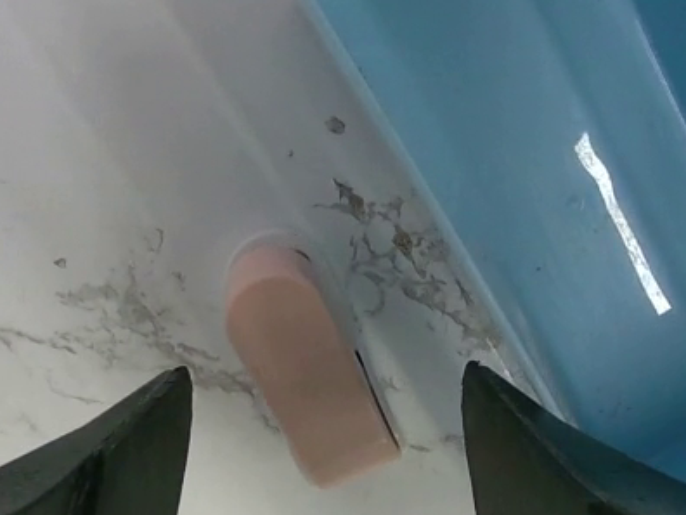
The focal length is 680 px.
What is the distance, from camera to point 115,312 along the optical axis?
17.9 cm

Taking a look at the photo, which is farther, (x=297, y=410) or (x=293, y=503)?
(x=293, y=503)

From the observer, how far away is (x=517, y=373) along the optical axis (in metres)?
0.189

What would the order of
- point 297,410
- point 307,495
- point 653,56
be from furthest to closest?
1. point 307,495
2. point 653,56
3. point 297,410

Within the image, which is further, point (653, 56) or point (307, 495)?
point (307, 495)

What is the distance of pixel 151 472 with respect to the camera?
114 mm

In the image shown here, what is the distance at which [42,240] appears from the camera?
0.174 m

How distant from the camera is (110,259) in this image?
0.579ft

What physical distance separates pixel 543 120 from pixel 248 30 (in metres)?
0.076

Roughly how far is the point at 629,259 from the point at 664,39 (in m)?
0.055

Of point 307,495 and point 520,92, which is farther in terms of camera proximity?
point 307,495

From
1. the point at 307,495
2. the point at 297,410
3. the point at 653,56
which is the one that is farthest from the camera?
the point at 307,495

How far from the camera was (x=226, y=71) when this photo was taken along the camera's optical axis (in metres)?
0.170

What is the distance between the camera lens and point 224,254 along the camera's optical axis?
17.8 cm

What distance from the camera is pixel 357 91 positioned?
0.555 ft

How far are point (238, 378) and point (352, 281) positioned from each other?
0.041 meters

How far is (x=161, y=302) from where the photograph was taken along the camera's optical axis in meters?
0.180

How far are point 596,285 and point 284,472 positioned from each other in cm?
10.1

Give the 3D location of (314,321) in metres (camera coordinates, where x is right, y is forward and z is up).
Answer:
(-0.006, 0.144, -0.014)

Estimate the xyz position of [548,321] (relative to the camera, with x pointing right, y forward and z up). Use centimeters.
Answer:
(5.5, 18.4, -1.7)

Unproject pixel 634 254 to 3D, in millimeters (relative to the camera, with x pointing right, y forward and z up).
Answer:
(78, 182, 1)

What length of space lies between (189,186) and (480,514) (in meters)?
0.105
